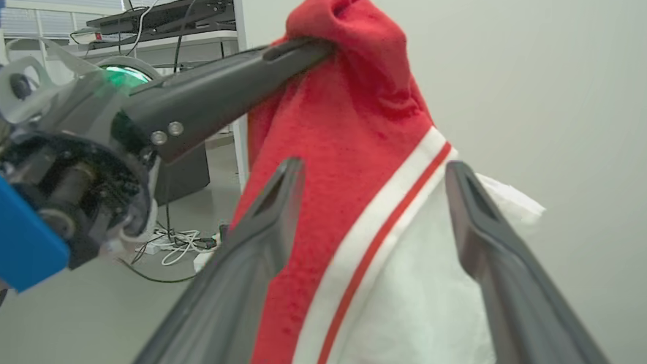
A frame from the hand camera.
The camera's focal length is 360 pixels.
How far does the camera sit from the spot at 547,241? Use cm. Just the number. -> 61.3
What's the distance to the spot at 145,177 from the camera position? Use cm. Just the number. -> 12.8
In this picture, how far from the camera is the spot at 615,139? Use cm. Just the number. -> 50.7
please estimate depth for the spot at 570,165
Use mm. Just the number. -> 556
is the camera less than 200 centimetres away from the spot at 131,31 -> yep
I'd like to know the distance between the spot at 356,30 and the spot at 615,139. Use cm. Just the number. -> 60.9
